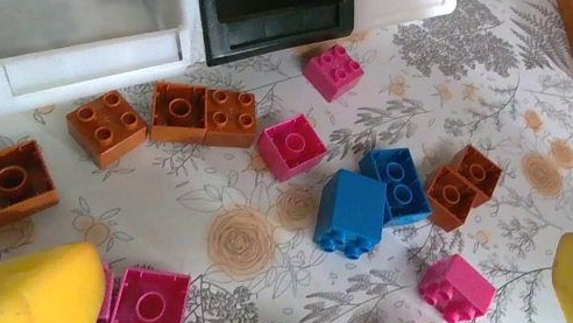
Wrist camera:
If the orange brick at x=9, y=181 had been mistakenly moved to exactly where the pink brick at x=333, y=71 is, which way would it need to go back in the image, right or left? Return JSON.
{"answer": "left"}
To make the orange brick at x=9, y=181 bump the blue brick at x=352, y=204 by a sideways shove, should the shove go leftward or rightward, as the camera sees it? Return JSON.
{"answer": "rightward"}
